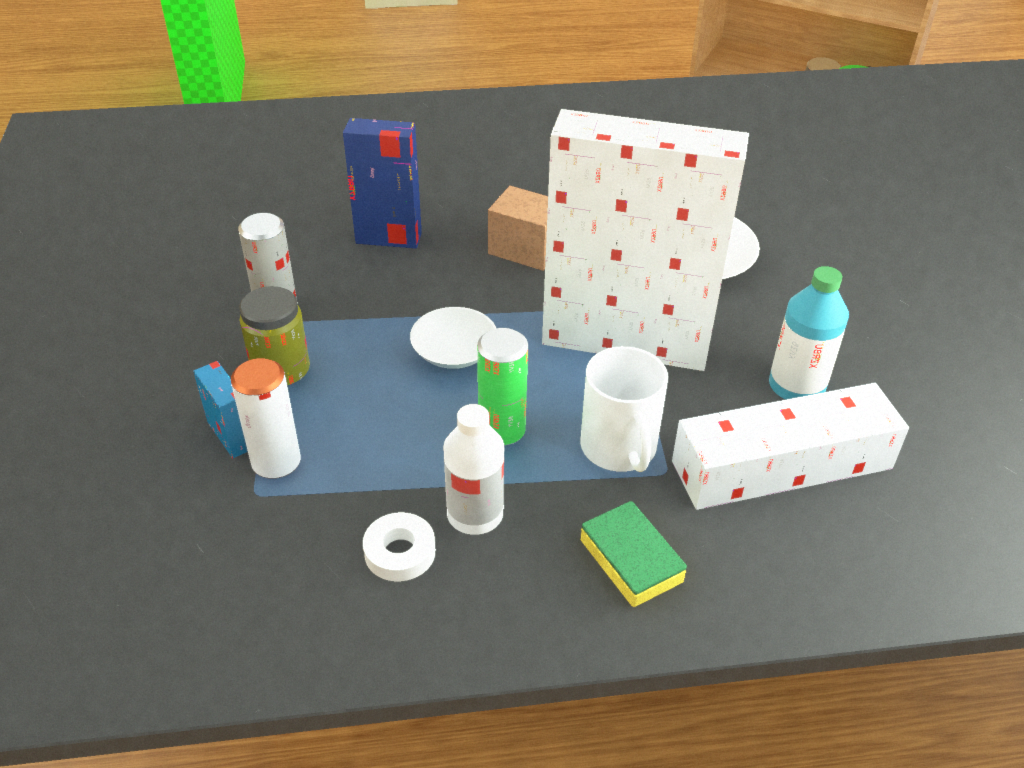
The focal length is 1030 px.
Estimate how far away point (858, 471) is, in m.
1.12
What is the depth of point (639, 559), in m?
1.01
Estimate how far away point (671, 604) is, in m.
1.00
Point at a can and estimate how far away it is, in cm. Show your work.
Location: (266, 252)
Opposite edges: (245, 261), (288, 252)
Span in the image = sqrt((288 - 245)**2 + (261 - 252)**2) = 44 px
Actual span ~ 5.0 cm
Distance = focal length * actual span / span in the image = 1030 * 5.0 / 44 = 117.0 cm
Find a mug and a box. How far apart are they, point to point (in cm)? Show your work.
Mug: at (623, 421), depth ~ 107.3 cm
Box: at (787, 445), depth ~ 106.8 cm
Offset across the image ~ 17.1 cm
Depth offset = 107.3 - 106.8 = 0.5 cm
Distance = sqrt(offset across the image**2 + depth offset**2) = sqrt(17.1**2 + 0.5**2) = 17.1 cm
